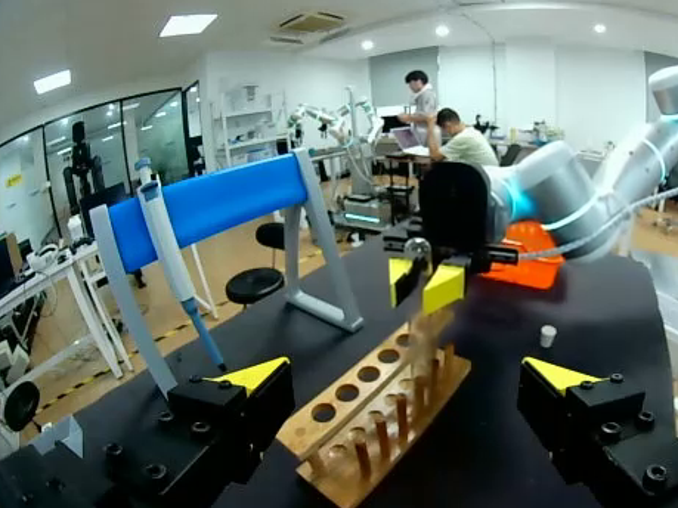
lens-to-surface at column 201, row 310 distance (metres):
2.08
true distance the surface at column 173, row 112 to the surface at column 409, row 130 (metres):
4.60
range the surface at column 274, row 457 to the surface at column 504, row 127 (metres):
5.60
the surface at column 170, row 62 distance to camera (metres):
3.88
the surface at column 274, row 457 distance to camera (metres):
0.29
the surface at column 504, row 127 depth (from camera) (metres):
4.49
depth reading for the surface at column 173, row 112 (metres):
4.88
